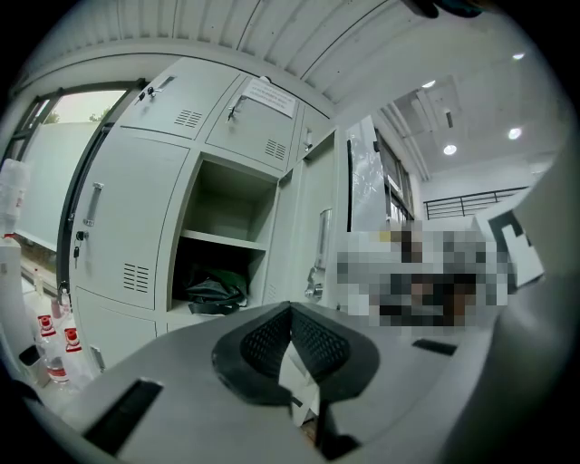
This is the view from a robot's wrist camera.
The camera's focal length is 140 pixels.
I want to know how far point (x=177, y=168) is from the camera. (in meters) 0.273 m
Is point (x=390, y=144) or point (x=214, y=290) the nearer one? point (x=214, y=290)
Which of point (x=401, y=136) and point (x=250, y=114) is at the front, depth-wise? point (x=250, y=114)
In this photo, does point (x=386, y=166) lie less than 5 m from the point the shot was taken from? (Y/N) Y
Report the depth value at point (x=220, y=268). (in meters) 0.429 m
